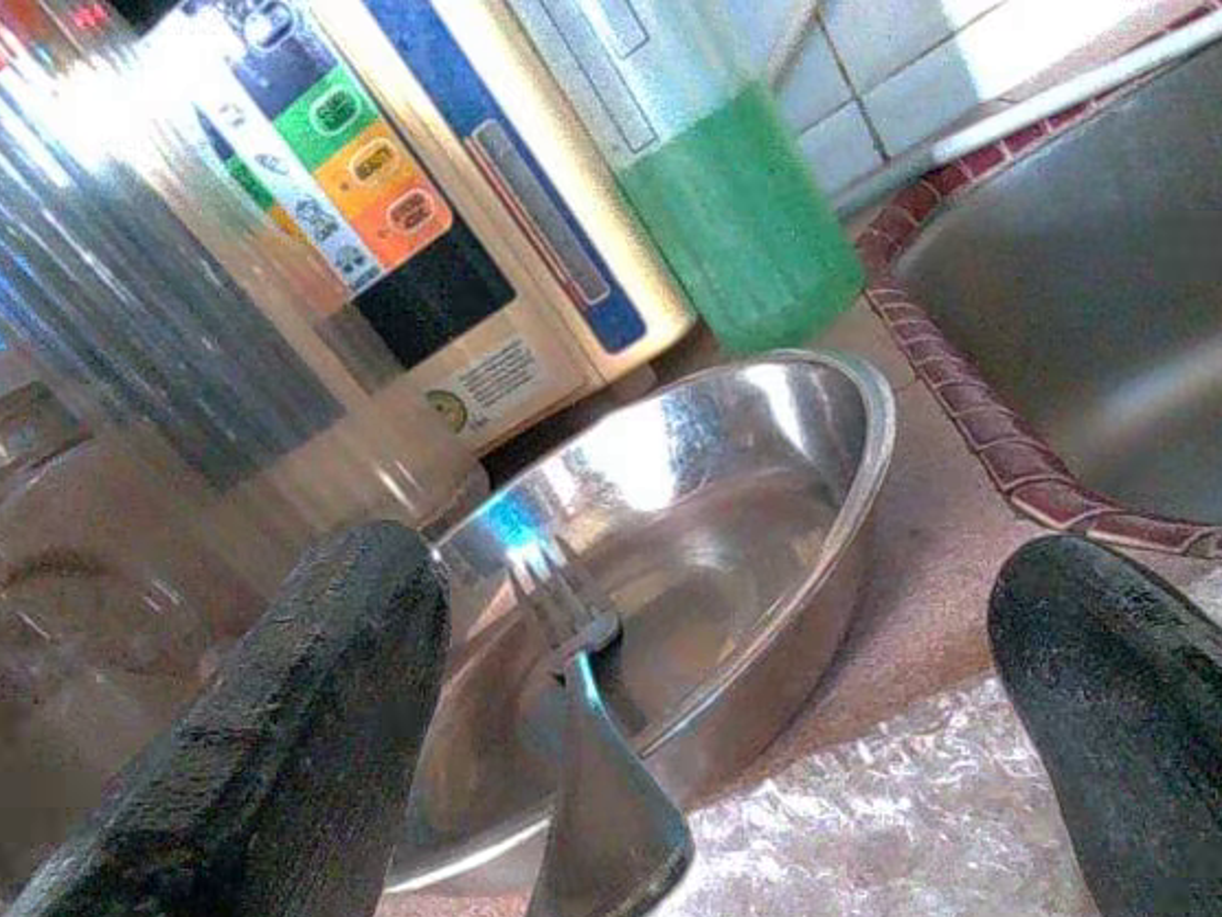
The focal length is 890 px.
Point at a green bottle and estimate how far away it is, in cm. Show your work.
Position in the image: (694, 137)
Edge pixels: (626, 190), (772, 102)
Size in pixels = sqrt((772 - 626)**2 + (190 - 102)**2) = 170 px
Real size ~ 5.6 cm
Depth = focal length * real size / size in pixels = 890 * 5.6 / 170 = 29.3 cm
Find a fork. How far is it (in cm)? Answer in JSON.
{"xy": [621, 876], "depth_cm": 8.5}
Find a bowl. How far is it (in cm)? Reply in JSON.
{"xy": [714, 503], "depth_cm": 23.6}
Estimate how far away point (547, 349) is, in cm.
32.8
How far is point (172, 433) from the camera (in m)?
0.283
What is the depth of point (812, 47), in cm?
43.1
